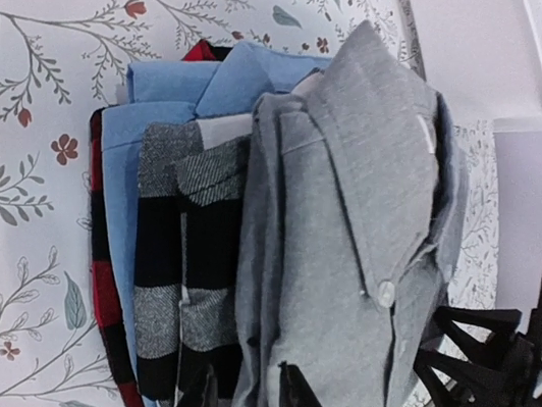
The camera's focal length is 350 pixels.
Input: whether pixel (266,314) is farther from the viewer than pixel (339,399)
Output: No
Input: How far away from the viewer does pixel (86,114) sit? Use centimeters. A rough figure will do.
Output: 18 centimetres
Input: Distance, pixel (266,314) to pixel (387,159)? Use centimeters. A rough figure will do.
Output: 7 centimetres
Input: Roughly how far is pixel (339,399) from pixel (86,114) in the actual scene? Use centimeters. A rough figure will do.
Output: 21 centimetres
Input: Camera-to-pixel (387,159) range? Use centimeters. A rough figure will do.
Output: 13 centimetres
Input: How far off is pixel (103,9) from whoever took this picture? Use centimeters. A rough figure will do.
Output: 18 centimetres
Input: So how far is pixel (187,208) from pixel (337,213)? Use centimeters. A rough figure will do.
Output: 5 centimetres
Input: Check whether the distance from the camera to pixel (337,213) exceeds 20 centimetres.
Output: No
